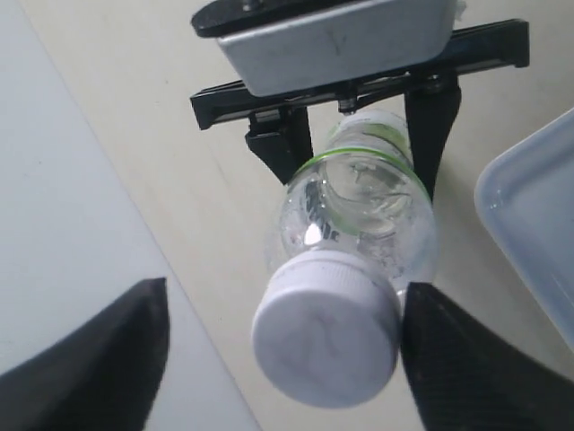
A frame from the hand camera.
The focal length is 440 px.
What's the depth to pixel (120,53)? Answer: Somewhere near 51.4 centimeters.
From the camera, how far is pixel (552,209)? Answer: 27.0 centimeters.
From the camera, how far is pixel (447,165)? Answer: Roughly 30.3 centimeters.
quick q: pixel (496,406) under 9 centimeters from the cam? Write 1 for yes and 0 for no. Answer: 1
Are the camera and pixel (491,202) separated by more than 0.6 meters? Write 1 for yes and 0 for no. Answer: 0
